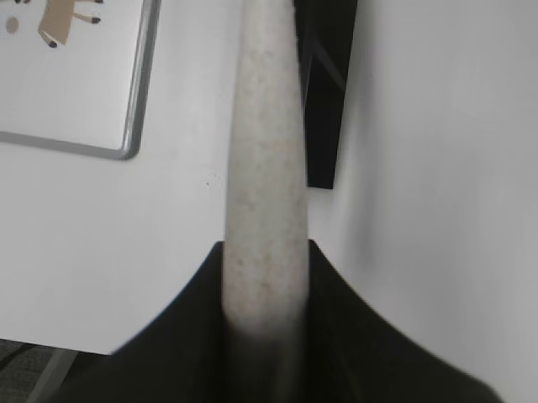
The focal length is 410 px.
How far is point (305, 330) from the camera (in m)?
0.090
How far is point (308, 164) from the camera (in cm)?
32.0
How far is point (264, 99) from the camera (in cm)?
8.6
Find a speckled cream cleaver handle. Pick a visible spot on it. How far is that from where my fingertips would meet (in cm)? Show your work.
Where the fingertips would meet: at (266, 272), depth ≈ 12.1 cm
Speckled cream cleaver handle: at (266, 245), depth ≈ 8.3 cm
Ahead = object depth - fingertip depth = 8.3 - 12.1 = -3.8 cm
Right of the fingertips ≈ 0.0 cm
Down from the fingertips ≈ -1.3 cm
Total distance = sqrt(ahead^2 + right^2 + down^2) = sqrt((-3.8)^2 + 0.0^2 + (-1.3)^2) = 4.0 cm
